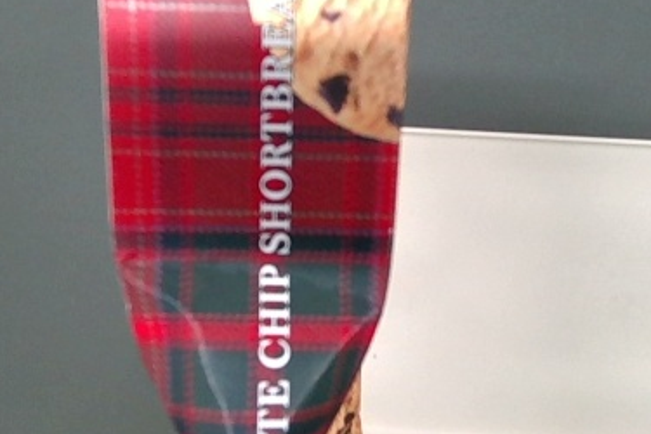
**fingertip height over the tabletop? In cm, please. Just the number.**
33.3

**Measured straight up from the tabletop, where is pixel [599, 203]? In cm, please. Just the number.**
0.0

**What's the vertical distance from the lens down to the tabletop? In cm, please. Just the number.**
46.8

